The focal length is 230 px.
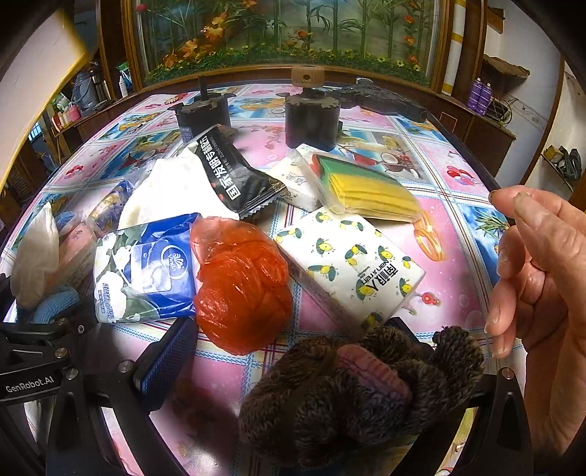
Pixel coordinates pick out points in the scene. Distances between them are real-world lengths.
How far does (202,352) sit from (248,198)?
95mm

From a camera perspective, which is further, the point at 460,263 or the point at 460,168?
the point at 460,168

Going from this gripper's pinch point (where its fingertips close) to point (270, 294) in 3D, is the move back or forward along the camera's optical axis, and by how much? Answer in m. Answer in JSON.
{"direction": "back", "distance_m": 0.038}

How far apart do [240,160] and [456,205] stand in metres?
0.201

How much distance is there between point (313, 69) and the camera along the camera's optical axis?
0.165 meters

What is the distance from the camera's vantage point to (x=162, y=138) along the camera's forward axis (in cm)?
27.1

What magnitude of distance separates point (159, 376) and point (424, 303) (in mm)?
146

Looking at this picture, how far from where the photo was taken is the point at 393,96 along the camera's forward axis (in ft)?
1.059

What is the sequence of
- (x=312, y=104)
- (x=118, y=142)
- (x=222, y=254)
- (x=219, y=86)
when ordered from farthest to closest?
(x=219, y=86) → (x=118, y=142) → (x=312, y=104) → (x=222, y=254)

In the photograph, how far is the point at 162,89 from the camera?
3.054 feet

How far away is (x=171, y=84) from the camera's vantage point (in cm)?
90.8

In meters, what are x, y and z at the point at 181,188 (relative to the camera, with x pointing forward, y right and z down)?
(0.126, -0.068, -0.040)

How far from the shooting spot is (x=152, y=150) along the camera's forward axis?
247 mm

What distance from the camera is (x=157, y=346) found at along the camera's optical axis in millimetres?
76

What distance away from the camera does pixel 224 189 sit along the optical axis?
136 millimetres

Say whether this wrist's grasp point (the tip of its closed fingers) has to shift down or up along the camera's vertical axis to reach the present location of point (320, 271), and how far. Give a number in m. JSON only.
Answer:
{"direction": "up", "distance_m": 0.028}

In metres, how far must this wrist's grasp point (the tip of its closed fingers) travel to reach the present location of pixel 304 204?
0.078

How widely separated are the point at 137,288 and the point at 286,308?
7.8 cm

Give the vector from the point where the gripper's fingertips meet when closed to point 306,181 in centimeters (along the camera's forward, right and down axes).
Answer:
(2.8, 1.1, -8.8)

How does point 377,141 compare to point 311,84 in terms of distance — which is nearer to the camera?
point 311,84

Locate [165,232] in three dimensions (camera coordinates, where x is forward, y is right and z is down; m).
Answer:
(0.108, -0.067, -0.011)

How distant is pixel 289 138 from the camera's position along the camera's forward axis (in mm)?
225

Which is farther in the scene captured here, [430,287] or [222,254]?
[430,287]

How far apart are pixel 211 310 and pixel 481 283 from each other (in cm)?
18.0

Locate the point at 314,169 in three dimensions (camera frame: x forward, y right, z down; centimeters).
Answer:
(13.6, 1.6, -5.3)

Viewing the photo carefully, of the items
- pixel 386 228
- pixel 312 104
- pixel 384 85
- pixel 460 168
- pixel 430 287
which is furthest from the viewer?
pixel 384 85

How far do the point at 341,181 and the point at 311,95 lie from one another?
143 mm
